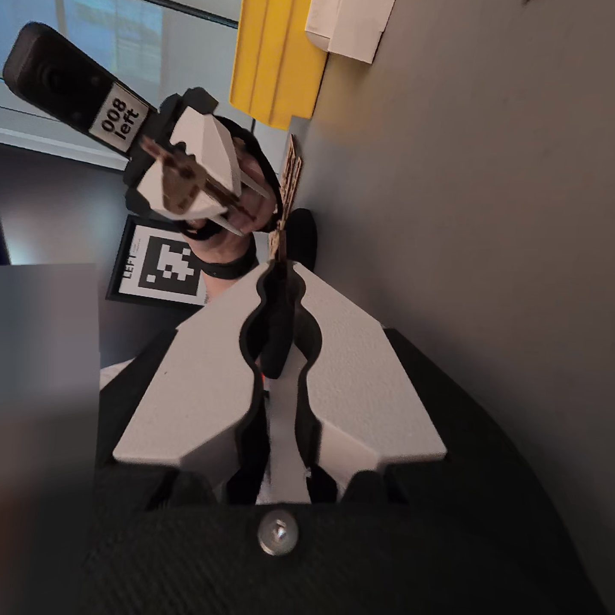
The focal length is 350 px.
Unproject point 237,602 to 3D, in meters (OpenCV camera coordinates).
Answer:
(-0.009, 0.037, 0.045)

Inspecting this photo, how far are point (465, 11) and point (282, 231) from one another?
0.379ft

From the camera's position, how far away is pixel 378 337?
9.5cm

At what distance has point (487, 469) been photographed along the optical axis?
6.6 cm

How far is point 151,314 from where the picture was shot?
1504mm

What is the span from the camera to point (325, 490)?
206 millimetres

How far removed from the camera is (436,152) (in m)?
0.147

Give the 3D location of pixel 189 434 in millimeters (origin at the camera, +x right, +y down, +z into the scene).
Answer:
(-24, 25, 68)

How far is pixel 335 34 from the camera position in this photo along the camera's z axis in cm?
22.3

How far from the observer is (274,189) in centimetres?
27.6

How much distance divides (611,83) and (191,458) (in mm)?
122

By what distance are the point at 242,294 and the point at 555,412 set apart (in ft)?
0.282

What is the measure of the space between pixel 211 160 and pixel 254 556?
157mm

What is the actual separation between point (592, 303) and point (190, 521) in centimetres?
9.0

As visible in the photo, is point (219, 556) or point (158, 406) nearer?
point (219, 556)

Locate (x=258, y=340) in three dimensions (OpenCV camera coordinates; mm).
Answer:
(-16, 10, 107)

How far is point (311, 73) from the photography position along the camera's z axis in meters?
0.392

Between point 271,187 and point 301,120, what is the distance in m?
0.282

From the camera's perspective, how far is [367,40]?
22.8cm
